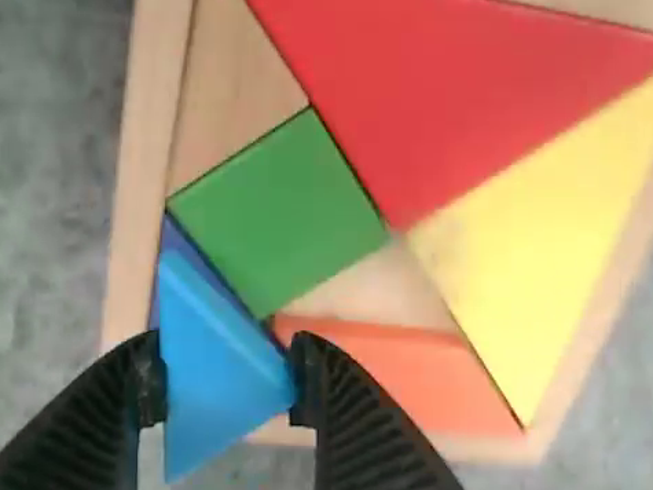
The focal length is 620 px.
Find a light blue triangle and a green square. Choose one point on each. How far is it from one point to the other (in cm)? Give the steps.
Light blue triangle: at (202, 331), depth ≈ 11.7 cm
Green square: at (275, 212), depth ≈ 13.2 cm
Offset across the image ≈ 2.7 cm
Depth offset = 13.2 - 11.7 = 1.5 cm
Straight-line distance = √(offset across the image² + depth offset²) = √(2.7² + 1.5²) = 3.1 cm
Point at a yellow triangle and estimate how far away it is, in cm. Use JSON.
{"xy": [536, 269], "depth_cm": 14.6}
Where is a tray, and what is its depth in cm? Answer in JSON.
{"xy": [151, 102], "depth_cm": 12.1}
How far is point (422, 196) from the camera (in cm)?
13.4
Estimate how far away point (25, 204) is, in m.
0.134
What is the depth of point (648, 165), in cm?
13.8
